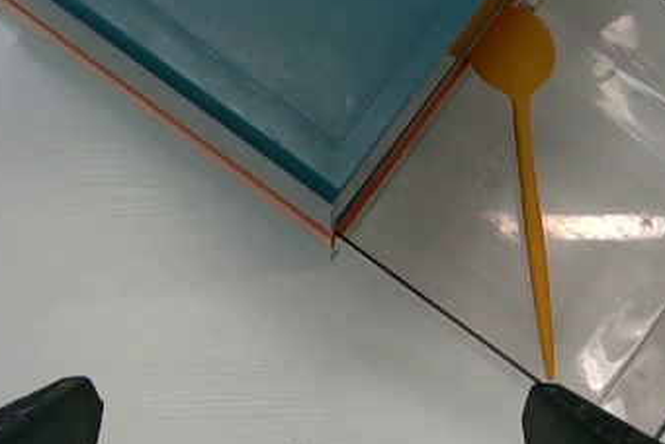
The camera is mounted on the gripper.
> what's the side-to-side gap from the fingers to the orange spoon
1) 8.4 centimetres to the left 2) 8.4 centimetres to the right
2) 8.4 centimetres to the right
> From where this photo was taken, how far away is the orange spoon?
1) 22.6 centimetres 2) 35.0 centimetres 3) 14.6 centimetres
2) 35.0 centimetres
